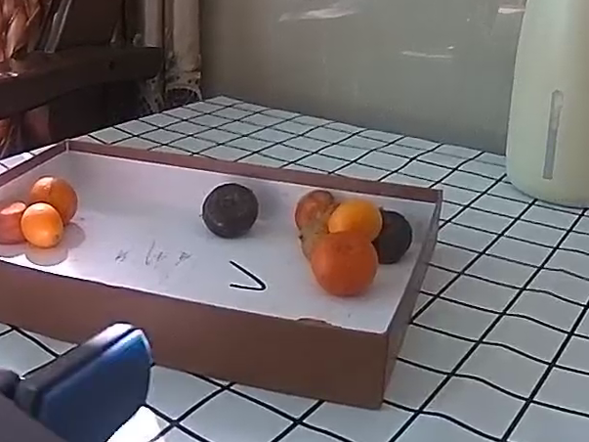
A robot computes the horizontal offset from the small orange fruit at 342,258 to the dark round fruit at 228,205 in image pixels, with x increasing rightward. Is that offset negative or positive? Return JSON.
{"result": "negative"}

If the small orange fruit at 342,258 were stacked directly on top of the dark round fruit at 228,205, which way would the small orange fruit at 342,258 have to shift sideways in the image: left or right? Return JSON.
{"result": "left"}

